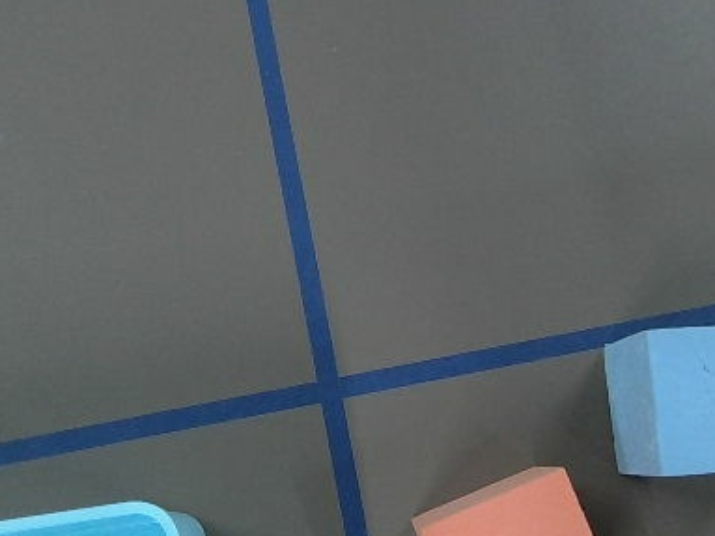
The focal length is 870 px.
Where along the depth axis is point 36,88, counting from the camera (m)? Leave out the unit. 0.427
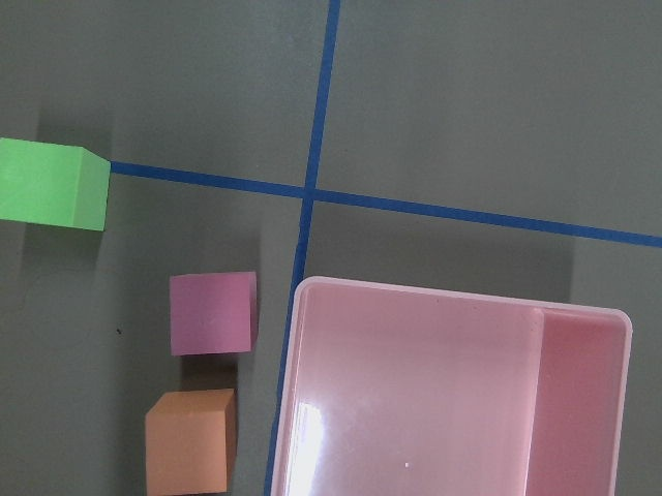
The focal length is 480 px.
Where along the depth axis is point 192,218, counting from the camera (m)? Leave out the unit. 0.421
